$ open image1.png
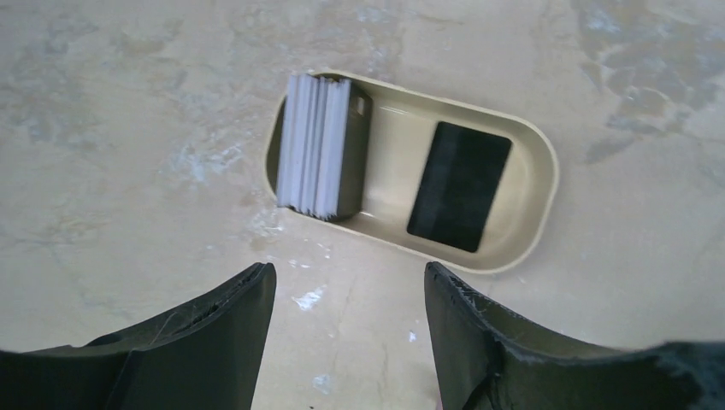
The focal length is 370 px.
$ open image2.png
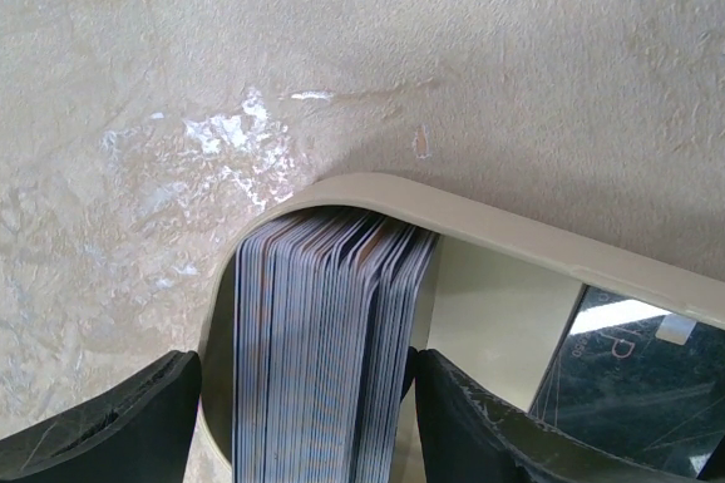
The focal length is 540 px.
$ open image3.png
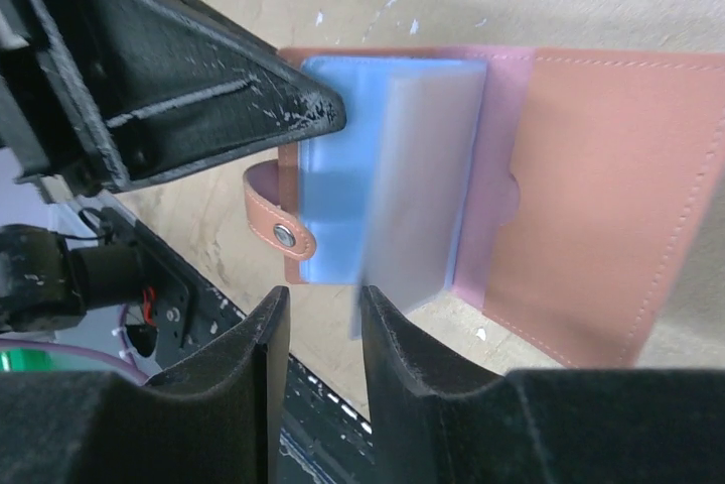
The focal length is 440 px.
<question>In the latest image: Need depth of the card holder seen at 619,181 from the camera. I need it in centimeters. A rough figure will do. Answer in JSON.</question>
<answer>{"value_cm": 13}</answer>
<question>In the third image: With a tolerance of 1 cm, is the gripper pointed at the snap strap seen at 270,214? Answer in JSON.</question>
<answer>{"value": false}</answer>
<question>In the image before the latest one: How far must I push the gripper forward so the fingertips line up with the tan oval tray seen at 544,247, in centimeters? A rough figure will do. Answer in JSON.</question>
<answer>{"value_cm": 2}</answer>
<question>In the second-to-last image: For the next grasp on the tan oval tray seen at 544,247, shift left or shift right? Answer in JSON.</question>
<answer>{"value": "right"}</answer>
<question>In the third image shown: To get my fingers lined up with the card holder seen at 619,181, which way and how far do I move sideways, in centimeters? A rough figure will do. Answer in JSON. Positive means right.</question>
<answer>{"right_cm": 9}</answer>
